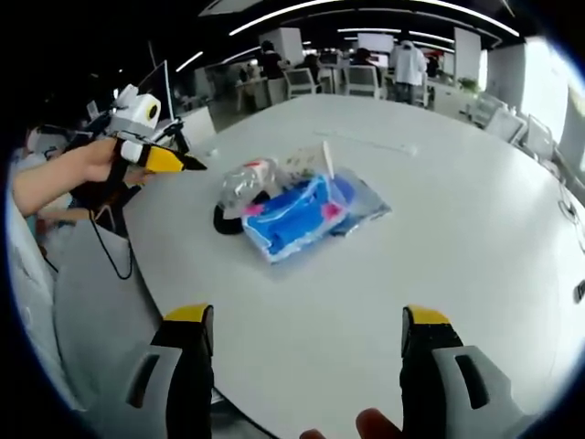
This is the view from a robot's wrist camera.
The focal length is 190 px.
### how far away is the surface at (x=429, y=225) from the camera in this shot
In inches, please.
10.2 inches

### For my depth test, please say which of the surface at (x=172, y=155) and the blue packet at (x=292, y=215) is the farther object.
The blue packet at (x=292, y=215)

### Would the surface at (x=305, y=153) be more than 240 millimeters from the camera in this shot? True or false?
True

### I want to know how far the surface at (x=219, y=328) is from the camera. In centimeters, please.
19.7 centimeters

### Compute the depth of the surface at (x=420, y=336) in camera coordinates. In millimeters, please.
67 millimeters

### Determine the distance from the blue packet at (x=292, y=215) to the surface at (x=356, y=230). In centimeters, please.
9.6 centimeters

